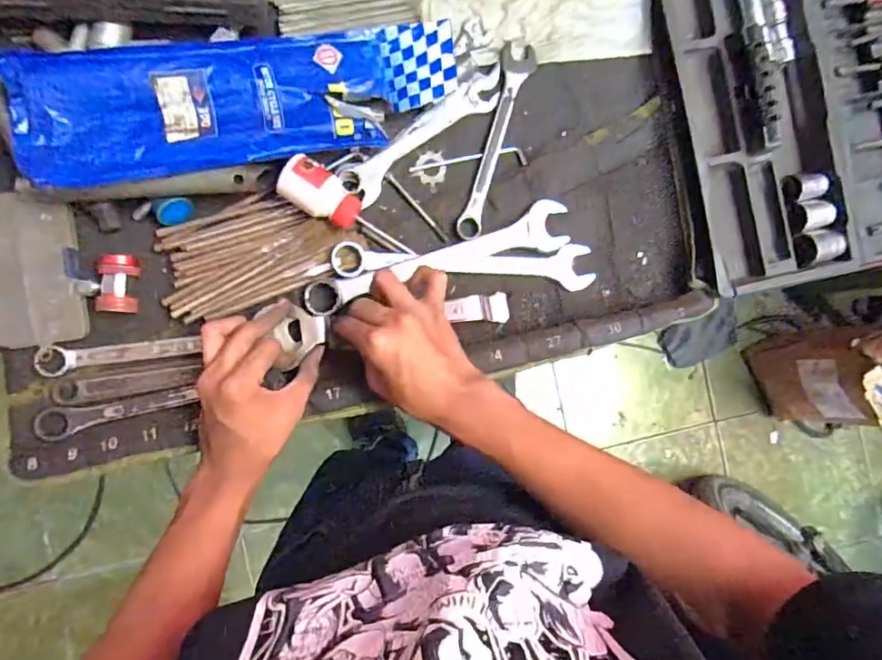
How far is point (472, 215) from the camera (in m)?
0.509
